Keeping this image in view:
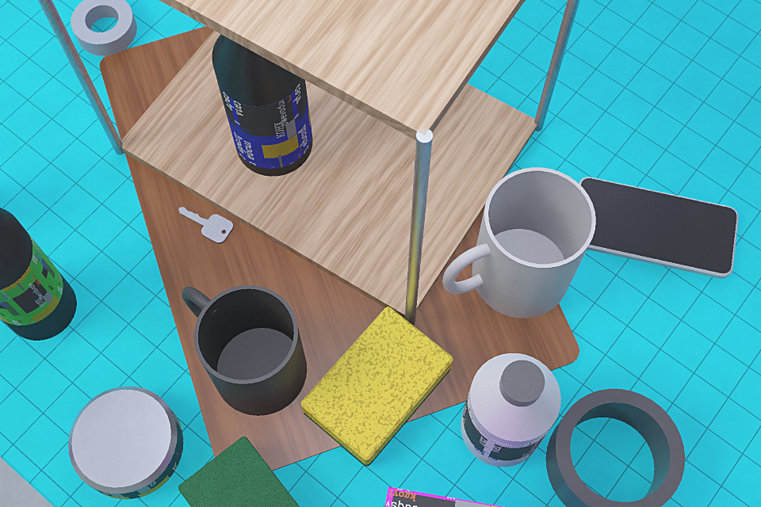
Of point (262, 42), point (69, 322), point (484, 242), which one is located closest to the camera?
point (262, 42)

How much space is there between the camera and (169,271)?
852mm

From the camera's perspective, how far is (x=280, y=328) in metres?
0.81

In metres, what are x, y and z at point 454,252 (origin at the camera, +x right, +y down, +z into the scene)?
(0.065, -0.001, 0.854)

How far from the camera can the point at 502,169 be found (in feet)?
2.89

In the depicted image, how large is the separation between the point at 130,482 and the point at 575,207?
1.339 ft

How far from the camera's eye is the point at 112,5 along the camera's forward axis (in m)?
0.94

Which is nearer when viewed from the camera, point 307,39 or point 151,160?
point 307,39

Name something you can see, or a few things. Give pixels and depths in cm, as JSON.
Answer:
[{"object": "bottle", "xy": [510, 409], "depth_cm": 68.5}]

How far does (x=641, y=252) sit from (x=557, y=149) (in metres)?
0.12

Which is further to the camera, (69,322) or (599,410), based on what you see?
(69,322)

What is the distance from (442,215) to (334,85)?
32.1 cm

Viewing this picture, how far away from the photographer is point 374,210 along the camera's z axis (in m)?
0.86

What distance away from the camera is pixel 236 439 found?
79.4 centimetres

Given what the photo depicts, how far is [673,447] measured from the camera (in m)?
0.74

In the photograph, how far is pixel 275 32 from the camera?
0.57 m

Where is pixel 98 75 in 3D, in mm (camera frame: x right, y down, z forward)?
(-269, -170, 935)

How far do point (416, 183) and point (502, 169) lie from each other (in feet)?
1.00
